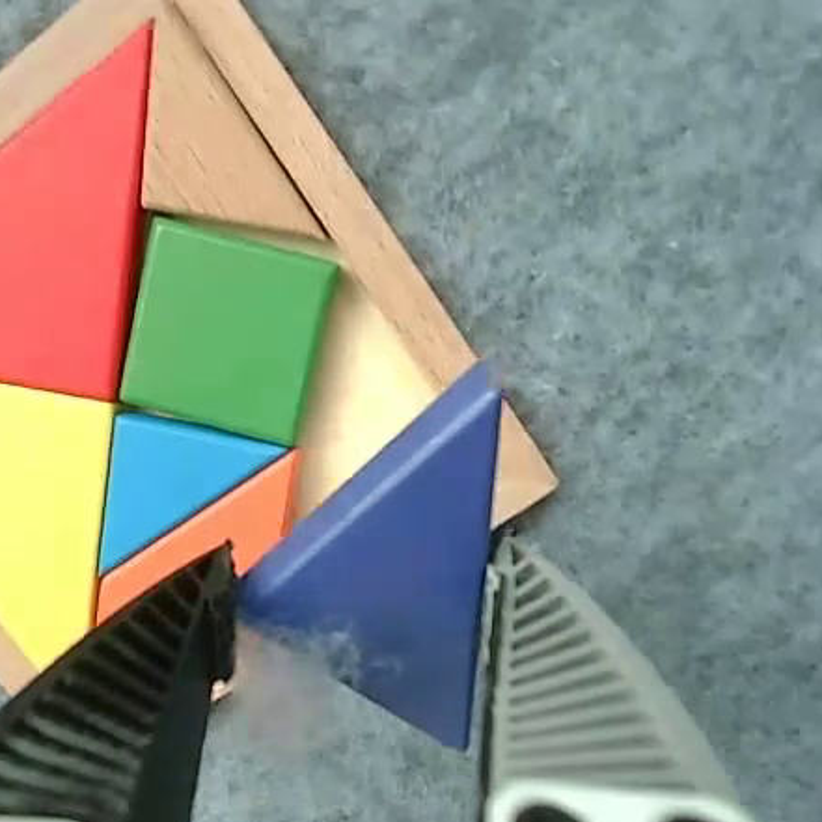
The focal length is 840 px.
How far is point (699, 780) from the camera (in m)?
0.079
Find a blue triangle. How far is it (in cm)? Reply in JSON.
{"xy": [396, 532], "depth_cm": 11.5}
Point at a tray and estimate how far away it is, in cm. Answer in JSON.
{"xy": [321, 168], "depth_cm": 15.1}
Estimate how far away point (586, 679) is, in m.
0.094
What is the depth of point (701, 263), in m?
0.155
